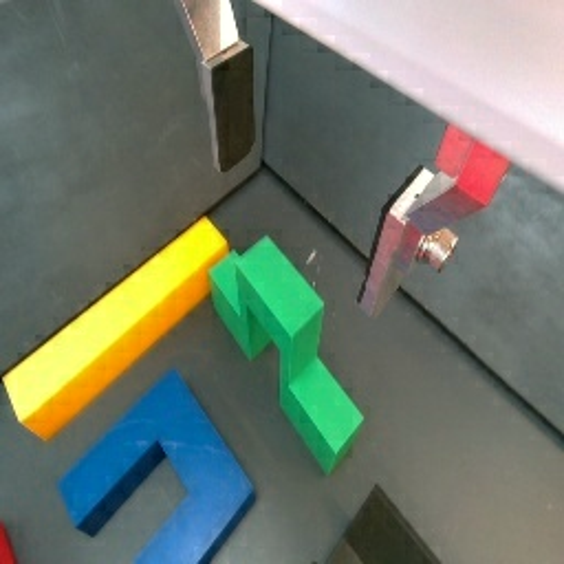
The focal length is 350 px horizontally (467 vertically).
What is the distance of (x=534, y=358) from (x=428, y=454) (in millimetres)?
113

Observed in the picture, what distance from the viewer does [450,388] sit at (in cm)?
31.0

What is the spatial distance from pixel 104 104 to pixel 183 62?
3.68 inches

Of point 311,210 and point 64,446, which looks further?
point 311,210

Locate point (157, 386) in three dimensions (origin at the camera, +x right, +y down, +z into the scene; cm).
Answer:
(-9.4, 6.1, 27.5)

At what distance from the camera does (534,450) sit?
0.28m

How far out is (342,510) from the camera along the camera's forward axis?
0.26 metres

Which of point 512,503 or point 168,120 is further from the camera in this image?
point 168,120

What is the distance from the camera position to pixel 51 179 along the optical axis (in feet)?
1.04

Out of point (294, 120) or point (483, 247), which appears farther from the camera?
point (294, 120)

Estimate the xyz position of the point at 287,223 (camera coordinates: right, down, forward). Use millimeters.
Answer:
(14, -53, 402)

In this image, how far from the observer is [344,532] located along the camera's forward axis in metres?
0.26

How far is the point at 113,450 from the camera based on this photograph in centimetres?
25.2

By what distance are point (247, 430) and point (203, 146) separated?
0.24 meters

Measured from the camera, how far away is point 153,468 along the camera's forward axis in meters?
0.27

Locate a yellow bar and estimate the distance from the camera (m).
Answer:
[124, 333], 0.292 m

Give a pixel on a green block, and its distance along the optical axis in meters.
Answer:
(283,342), 0.234 meters

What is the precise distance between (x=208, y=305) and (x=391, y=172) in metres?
0.21

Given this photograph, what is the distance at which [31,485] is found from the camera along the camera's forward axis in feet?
0.88
